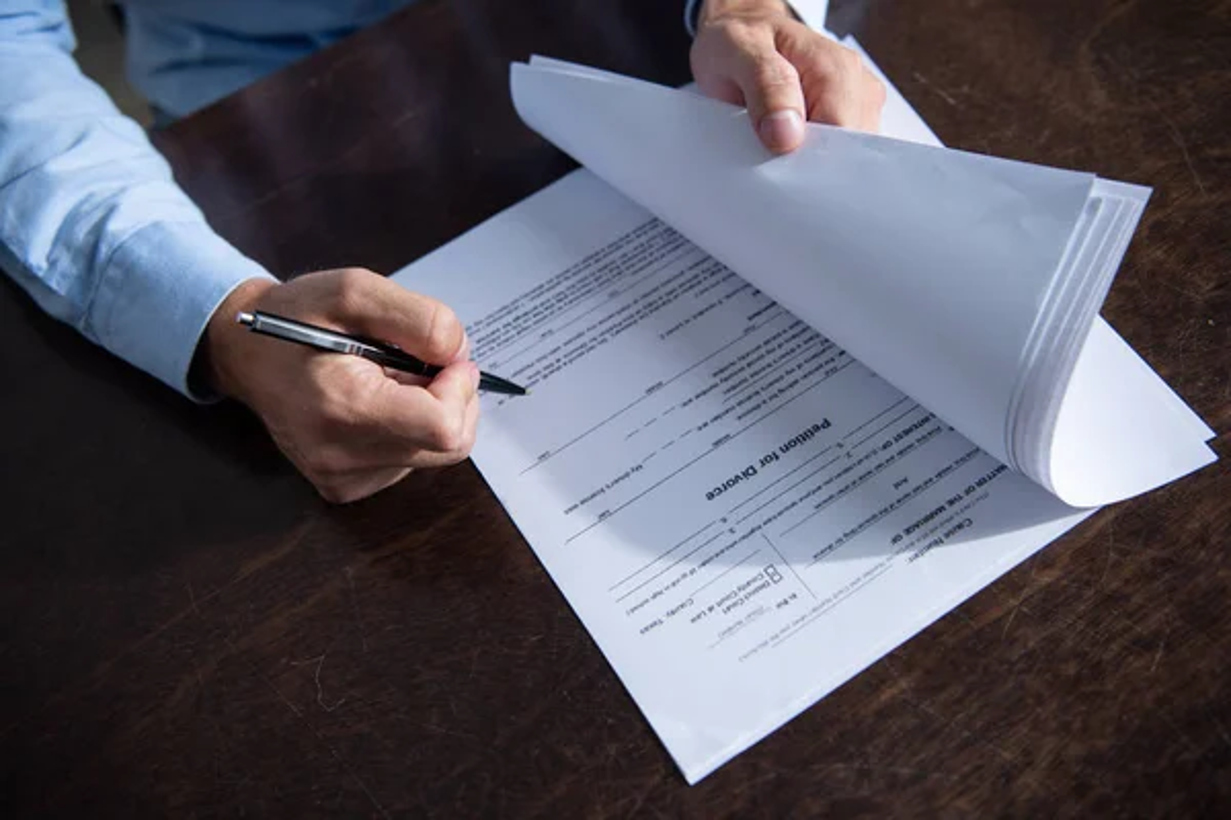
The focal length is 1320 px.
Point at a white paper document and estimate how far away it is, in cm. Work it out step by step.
Location: (747, 439)
Endpoints: (396, 279), (1024, 556)
Apparent size = sqrt((1024 - 396)^2 + (556 - 279)^2) = 686 px
Actual size ≈ 27.6 cm
Distance from the camera = focal length * actual size / apparent size = 1320 * 27.6 / 686 = 53.1 cm
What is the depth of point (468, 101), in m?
0.663
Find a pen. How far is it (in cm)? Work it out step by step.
Location: (360, 349)
Endpoints: (236, 316), (526, 392)
Apparent size = sqrt((526 - 236)^2 + (392 - 316)^2) = 300 px
Actual size ≈ 11.9 cm
Distance from the camera = focal length * actual size / apparent size = 1320 * 11.9 / 300 = 52.4 cm
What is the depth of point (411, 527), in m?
0.545
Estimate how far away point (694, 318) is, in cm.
58.1
